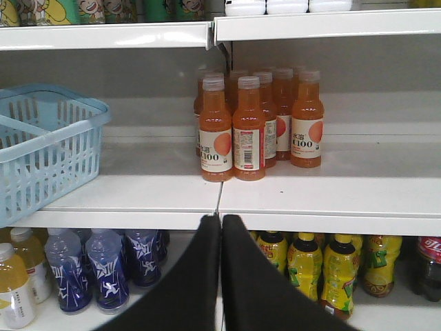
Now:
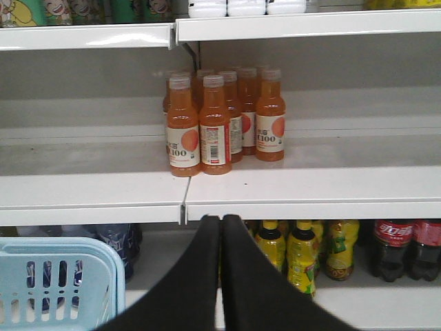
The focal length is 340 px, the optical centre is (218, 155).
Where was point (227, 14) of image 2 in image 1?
[266, 12]
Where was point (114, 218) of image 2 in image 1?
[143, 223]
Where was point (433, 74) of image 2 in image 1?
out of view
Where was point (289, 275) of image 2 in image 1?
[326, 290]
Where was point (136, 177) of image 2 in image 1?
[166, 181]
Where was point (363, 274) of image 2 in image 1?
[404, 291]
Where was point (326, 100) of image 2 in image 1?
[368, 103]
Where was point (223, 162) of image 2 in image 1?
[257, 167]
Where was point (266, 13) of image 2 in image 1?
[308, 11]
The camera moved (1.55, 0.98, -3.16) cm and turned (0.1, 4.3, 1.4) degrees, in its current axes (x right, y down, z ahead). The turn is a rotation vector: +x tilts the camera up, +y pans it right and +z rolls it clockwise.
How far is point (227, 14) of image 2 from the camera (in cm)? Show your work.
In image 1: (266, 12)
Lens distortion: small
Corrected for the turn = (266, 12) rotated by (-0.1, -4.3, -1.4) degrees = (237, 13)
Disparity in x = 237 − 227 = 10 px
Pixels from centre = 237 − 218 = 19 px
Depth = (focal length × move right − pixels from centre × move ahead) / disparity = (340 × 1.55 − 19 × (-3.16)) / 10 = (527 − (-60.04)) / 10 = 587.04 / 10 = 58.7 cm
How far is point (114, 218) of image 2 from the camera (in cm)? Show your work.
In image 1: (143, 223)
Lens distortion: small
Corrected for the turn = (143, 223) rotated by (-0.1, -4.3, -1.4) degrees = (117, 227)
Disparity in y = 227 − 218 = 9 px, too small to triangulate
Depth by eye ≈ 60.8 cm
